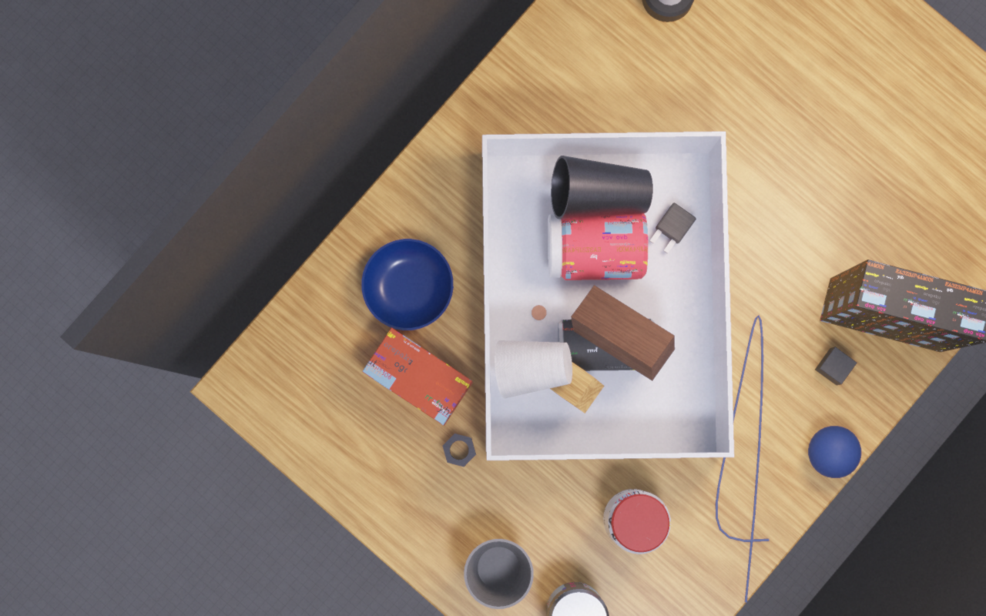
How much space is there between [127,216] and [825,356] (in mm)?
1446

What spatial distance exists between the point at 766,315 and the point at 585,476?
1.034 feet

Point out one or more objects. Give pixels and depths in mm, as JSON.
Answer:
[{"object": "coin", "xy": [538, 313], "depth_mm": 2080}]

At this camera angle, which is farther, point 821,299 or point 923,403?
point 923,403

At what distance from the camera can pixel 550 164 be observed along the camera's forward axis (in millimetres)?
2099

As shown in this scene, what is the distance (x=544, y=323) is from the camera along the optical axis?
208.1cm

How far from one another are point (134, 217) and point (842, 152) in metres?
1.42

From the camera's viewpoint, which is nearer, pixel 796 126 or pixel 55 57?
pixel 796 126

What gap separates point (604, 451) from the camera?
206.7cm

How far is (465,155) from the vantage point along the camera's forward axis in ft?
6.90

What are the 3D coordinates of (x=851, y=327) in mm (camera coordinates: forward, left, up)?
(2066, -461, -25)

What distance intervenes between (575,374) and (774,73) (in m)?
0.49

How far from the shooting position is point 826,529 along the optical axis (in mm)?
2922

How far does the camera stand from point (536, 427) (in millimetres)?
2069

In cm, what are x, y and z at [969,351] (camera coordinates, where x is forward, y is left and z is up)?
(295.0, -87.5, -8.0)

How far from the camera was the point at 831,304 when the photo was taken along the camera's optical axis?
2.03 meters

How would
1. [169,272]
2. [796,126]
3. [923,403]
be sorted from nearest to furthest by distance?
[169,272]
[796,126]
[923,403]

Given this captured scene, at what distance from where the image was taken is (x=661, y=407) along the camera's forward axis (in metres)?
2.07
